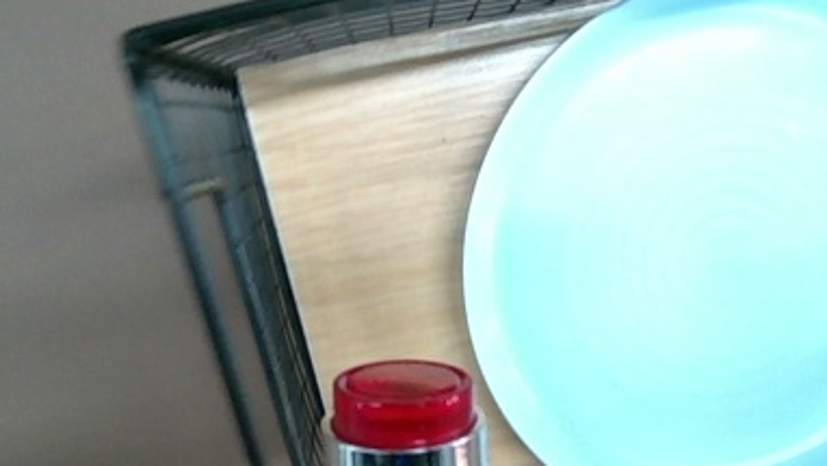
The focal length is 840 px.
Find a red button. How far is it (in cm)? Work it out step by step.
Location: (395, 406)
Opposite edges: (334, 405), (473, 405)
Span in pixels = 473 - 334 = 139 px
Actual span ~ 2.4 cm
Depth = focal length * actual span / span in pixels = 840 * 2.4 / 139 = 14.5 cm
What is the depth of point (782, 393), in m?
0.30
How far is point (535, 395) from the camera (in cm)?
28.9
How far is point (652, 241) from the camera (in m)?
0.28
